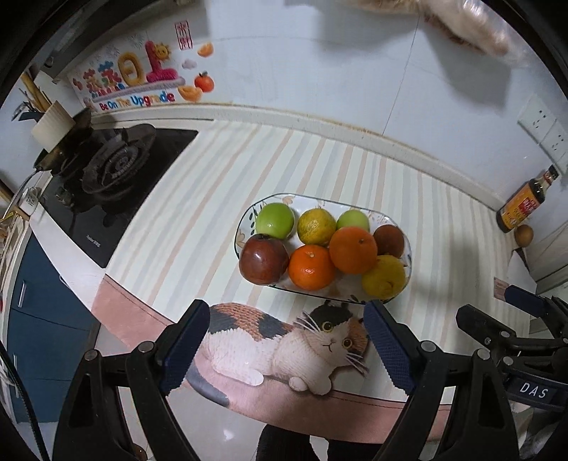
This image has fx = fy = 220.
required jaw opening for the dark red apple ... 0.059 m
the brownish fruit located at 389,241 depth estimate ... 0.287 m
closer: the dark red apple or the striped mat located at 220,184 ... the dark red apple
closer: the oval plate or the yellow fruit located at 383,277 ... the yellow fruit
true distance the striped mat to the printed cat located at 284,344 ... 0.308 m
depth to the mottled yellow-green citrus ... 0.295 m
